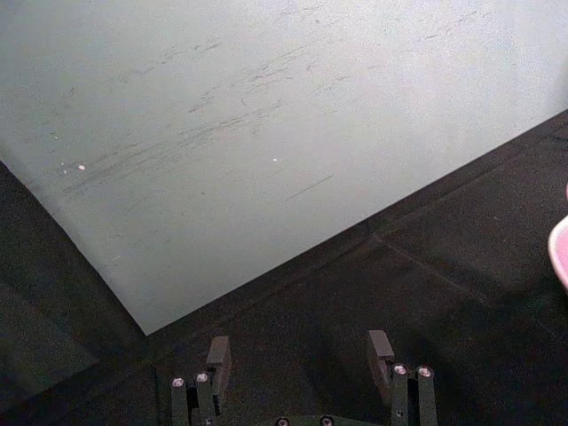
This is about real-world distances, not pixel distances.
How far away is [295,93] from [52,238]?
0.51 meters

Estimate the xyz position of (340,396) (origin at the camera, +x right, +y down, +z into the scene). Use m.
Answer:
(0.042, 0.145, 0.267)

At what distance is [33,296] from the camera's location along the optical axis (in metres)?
0.57

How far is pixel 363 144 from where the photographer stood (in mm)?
785

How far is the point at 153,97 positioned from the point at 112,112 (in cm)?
7.6

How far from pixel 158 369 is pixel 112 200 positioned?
0.39 m

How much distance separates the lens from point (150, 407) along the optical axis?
32.7cm

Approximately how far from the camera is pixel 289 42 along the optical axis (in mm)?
665

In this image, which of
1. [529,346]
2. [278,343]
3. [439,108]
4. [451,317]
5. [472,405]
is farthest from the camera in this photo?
[439,108]

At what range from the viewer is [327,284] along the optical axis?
1.255 ft

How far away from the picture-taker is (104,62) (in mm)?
577

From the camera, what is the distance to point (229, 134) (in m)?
0.68

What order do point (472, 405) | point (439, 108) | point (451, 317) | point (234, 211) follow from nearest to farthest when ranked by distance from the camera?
point (472, 405), point (451, 317), point (234, 211), point (439, 108)

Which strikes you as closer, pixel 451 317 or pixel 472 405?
pixel 472 405

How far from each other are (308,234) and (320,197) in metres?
0.09

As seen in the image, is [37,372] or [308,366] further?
[37,372]

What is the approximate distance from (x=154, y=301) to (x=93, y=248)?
0.545 ft

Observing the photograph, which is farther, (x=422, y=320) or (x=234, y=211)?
(x=234, y=211)

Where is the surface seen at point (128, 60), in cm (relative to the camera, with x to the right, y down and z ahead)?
(-26.6, -24.9, 58.7)

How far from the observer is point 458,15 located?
76.6 centimetres

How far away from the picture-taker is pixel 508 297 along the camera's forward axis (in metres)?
0.29

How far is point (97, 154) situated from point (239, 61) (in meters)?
0.31

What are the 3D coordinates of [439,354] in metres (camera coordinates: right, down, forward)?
(0.119, 0.113, 0.268)
